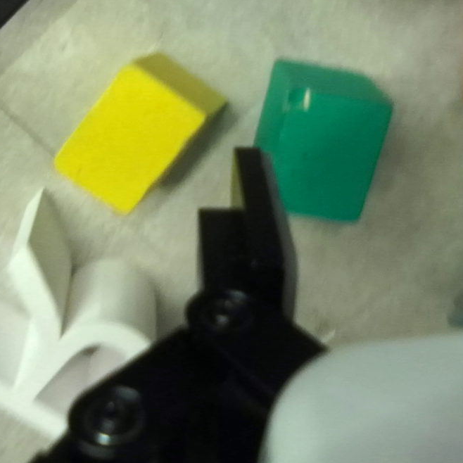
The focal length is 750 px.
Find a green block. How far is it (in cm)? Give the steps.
Pixel: (328, 110)
Edges: (301, 215), (338, 69)
Apparent span = sqrt((338 - 301)**2 + (215 - 69)**2) = 151 px
Real span ~ 4.8 cm
Distance = focal length * real span / apparent span = 750 * 4.8 / 151 = 23.8 cm
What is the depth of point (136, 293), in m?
0.264
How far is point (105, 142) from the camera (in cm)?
22.1
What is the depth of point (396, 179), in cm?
26.9
